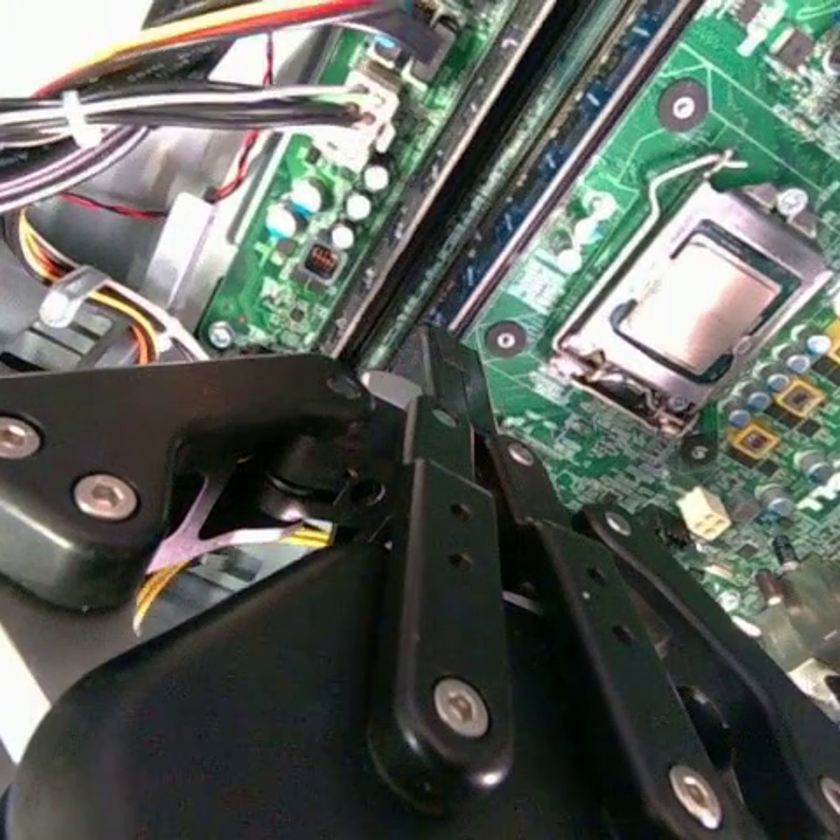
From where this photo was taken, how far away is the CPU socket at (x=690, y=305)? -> approximately 7.5 inches
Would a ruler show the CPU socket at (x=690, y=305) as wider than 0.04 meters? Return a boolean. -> true
